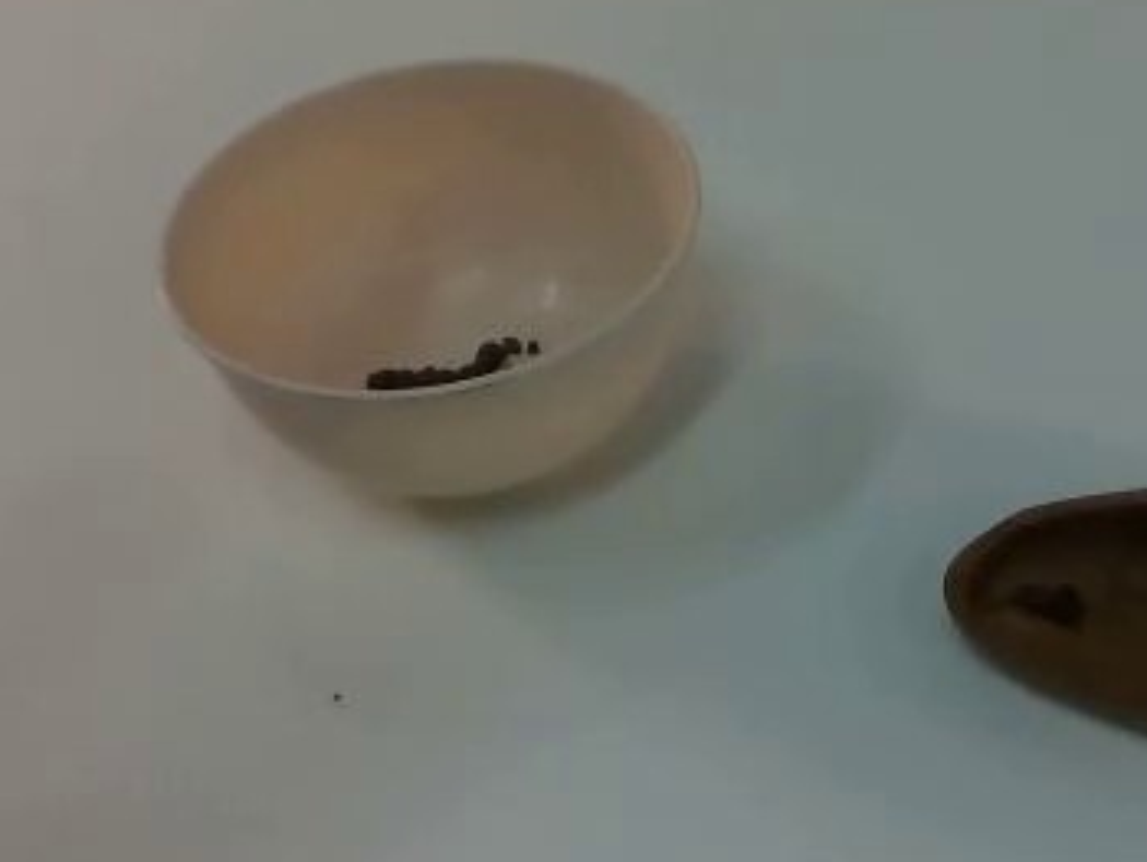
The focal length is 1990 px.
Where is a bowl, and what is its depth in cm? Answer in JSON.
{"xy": [421, 214], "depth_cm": 60.4}
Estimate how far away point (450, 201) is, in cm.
60.5
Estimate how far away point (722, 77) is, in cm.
70.2
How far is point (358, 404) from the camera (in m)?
0.496
